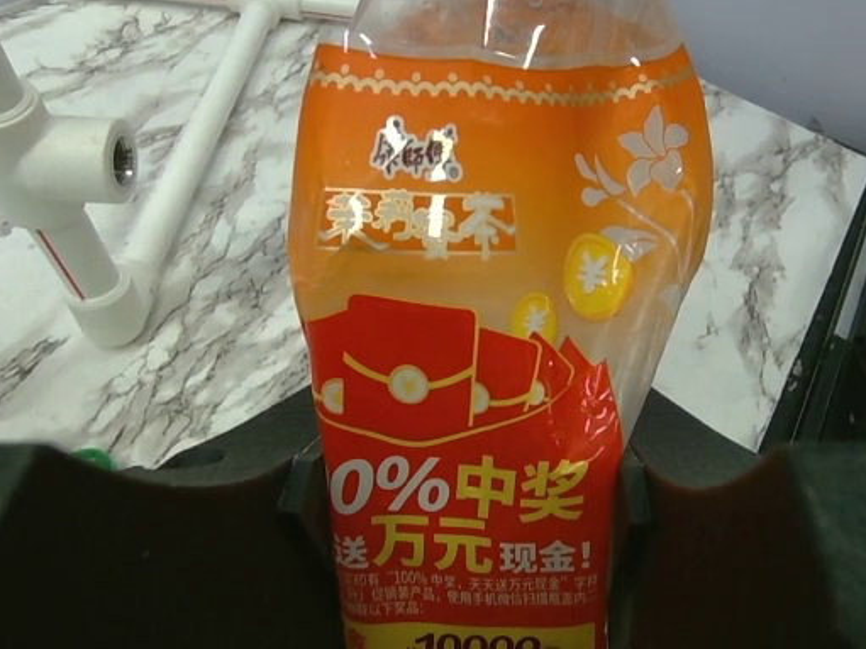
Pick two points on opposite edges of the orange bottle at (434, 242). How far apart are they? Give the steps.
Actual size: about 5.3 cm
Edges: (288, 242), (705, 242)
Size in pixels = 705 - 288 = 417 px
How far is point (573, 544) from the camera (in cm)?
7.6
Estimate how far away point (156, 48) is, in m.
0.578
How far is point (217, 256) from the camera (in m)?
0.444
